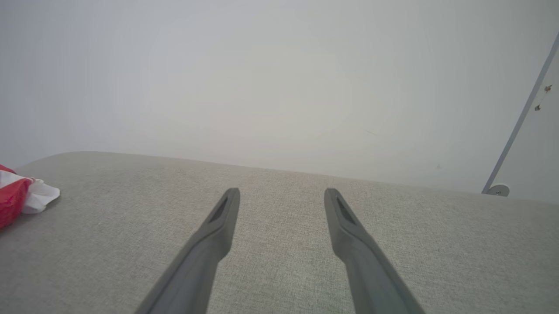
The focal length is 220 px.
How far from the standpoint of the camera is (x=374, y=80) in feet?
1.317

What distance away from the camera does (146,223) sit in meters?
0.247

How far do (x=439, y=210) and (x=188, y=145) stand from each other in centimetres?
53.6

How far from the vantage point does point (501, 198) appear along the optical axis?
27.6 centimetres

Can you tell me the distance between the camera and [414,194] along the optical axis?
28.7 centimetres

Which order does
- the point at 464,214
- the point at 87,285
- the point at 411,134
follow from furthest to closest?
the point at 411,134 > the point at 464,214 > the point at 87,285

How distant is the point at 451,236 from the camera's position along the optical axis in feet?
0.705

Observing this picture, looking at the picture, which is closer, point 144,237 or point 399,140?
point 144,237

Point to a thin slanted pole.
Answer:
(519, 122)

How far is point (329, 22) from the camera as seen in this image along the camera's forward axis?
374 mm

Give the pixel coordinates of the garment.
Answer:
(17, 196)

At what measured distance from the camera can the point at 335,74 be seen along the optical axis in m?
0.411

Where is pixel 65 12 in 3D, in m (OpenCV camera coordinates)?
(-0.485, -0.330, 0.459)

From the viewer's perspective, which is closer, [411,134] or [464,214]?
[464,214]

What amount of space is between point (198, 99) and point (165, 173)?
217 mm

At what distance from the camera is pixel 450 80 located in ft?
1.219

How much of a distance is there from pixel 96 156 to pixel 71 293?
0.351 metres

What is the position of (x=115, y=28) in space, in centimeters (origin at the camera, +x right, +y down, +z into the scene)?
(-35.7, -28.3, 45.6)

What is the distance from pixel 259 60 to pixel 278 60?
40mm
